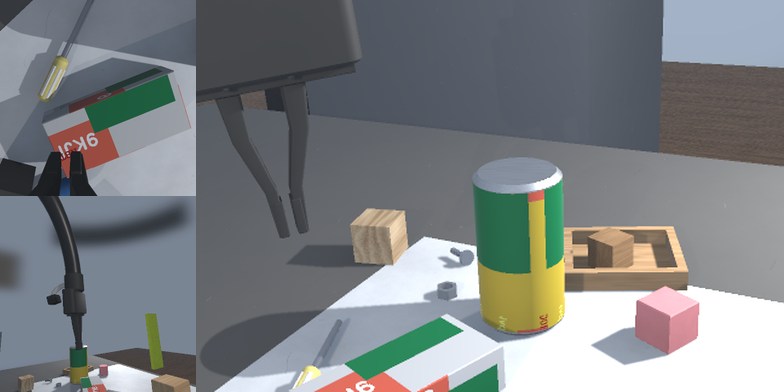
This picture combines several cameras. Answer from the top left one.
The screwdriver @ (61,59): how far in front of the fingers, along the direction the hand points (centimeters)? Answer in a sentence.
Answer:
The screwdriver @ (61,59) lies ahead of the gripper tips, along the gripper axis, by 11.7 cm.
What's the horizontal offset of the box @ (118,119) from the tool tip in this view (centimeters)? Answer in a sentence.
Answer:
With respect to the gripper tips, the lateral displacement of the box @ (118,119) is 4.2 cm right.
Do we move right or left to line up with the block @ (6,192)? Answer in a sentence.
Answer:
For alignment with the block @ (6,192), the direction of travel is left.
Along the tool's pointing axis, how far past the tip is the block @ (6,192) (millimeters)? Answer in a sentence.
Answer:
Along where the gripper points, the separation between its tips and the block @ (6,192) is 80 mm.
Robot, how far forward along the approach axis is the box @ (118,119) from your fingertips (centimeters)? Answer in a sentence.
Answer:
To be level with the box @ (118,119), the gripper must still advance 10.1 cm.
